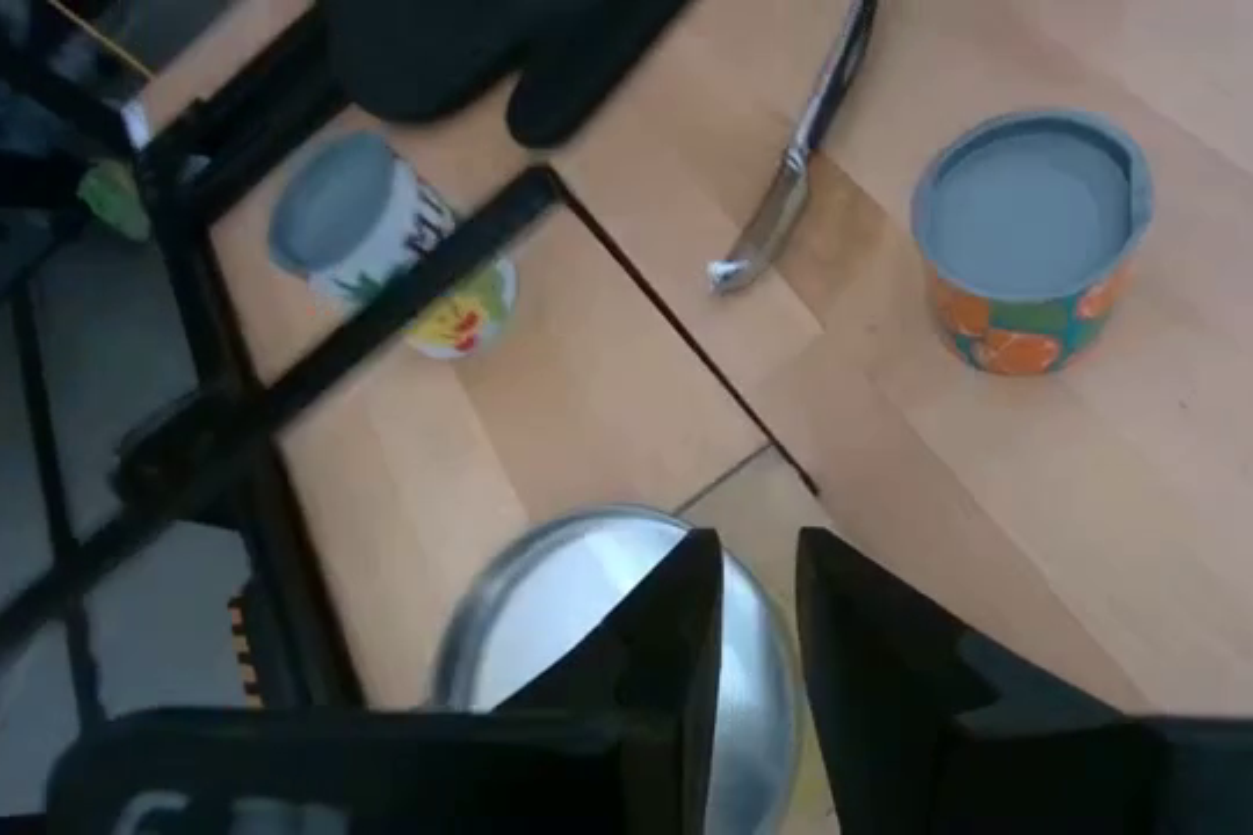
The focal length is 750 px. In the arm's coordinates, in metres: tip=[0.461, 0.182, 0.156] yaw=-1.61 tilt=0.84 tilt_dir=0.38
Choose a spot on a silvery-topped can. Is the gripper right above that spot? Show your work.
Silvery-topped can: at (360, 219)
Going straight down, the gripper lands at: (919, 657)
Offset right in the picture ≈ -0.173 m
Offset up in the picture ≈ 0.158 m
Picture right, in the arm's axes = (cos(yaw), sin(yaw)) = (cos(-1.61), sin(-1.61)) = (-0.039, -0.999)
Picture up, in the arm's axes = (-sin(yaw), cos(yaw)) = (0.999, -0.039)
Move = offset right · picture right + offset up · picture up = -0.173 · (-0.039, -0.999) + 0.158 · (0.999, -0.039) = (0.165, 0.167) m
Goal = tip + move = (0.461, 0.182) + (0.165, 0.167) = (0.626, 0.349) m
Distance to move = √(0.165² + 0.167²) = 0.235 m
Lined up (within 0.02 m)? 0.235 ≥ 0.02, so no
